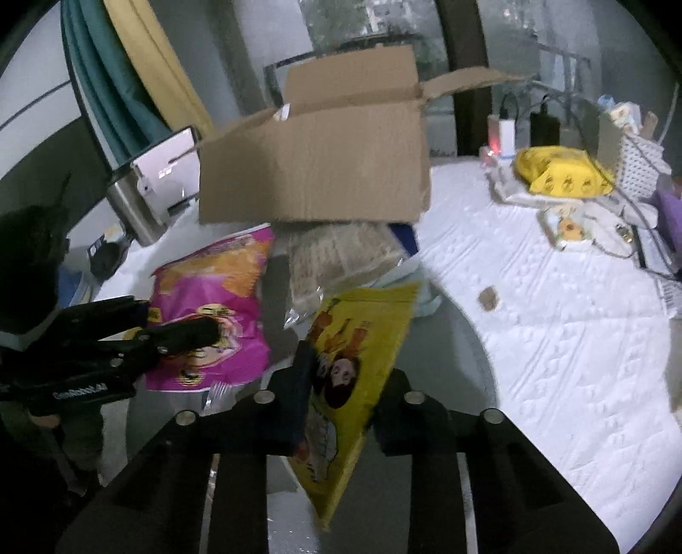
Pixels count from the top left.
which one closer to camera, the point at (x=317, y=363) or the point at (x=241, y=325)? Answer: the point at (x=317, y=363)
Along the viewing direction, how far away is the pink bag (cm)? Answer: 14.3 centimeters
